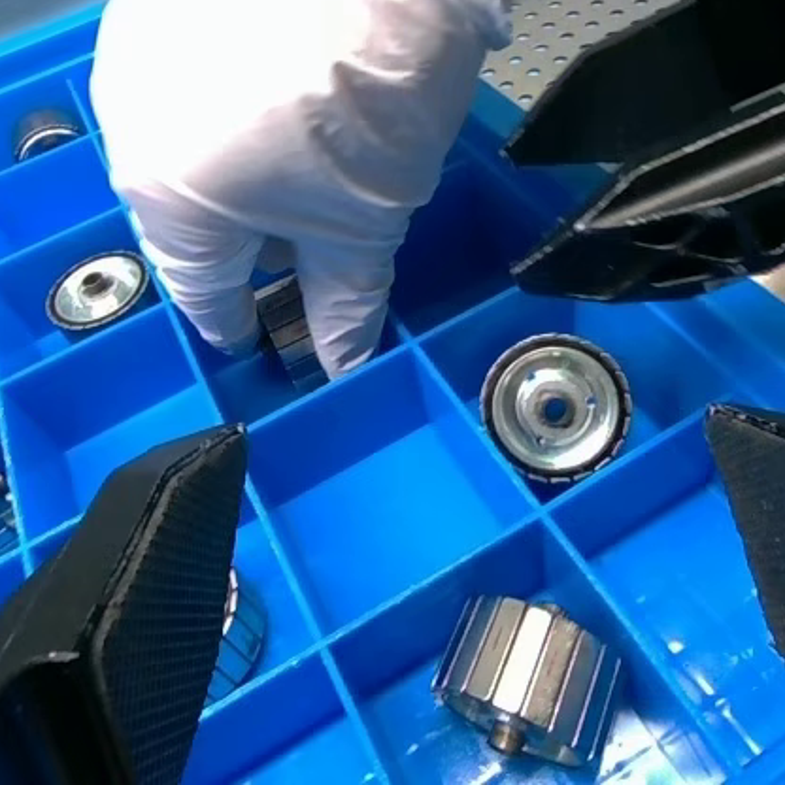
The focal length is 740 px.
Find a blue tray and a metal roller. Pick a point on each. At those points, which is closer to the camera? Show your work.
Blue tray: pixel (385, 510), depth ≈ 20.7 cm
Metal roller: pixel (527, 676), depth ≈ 15.1 cm
Comparison: 15.1 < 20.7
Closer to the camera: metal roller
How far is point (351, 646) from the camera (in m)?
0.16
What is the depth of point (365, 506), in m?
0.21
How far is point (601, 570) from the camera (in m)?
0.19
